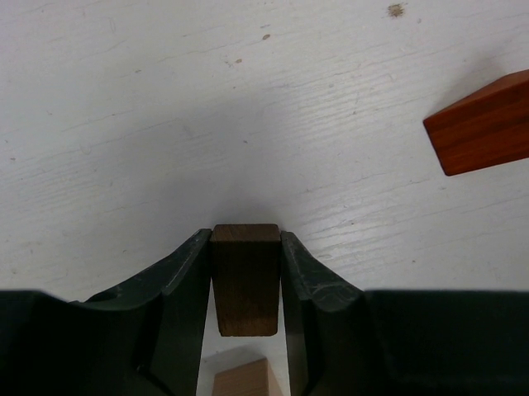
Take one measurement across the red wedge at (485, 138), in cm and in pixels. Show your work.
Real span ≈ 3.2 cm
Edges: (474, 92), (492, 166)
Apparent span = √((492 - 474)² + (166 - 92)²) = 76 px
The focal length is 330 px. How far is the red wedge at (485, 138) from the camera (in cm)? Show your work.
Distance = focal length × real span / apparent span = 330 × 3.2 / 76 = 13.9 cm
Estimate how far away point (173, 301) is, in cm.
8.2
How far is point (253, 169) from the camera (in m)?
0.149
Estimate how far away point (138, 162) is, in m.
0.149
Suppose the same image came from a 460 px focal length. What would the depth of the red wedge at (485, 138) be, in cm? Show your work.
Distance = focal length × real span / apparent span = 460 × 3.2 / 76 = 19.4 cm
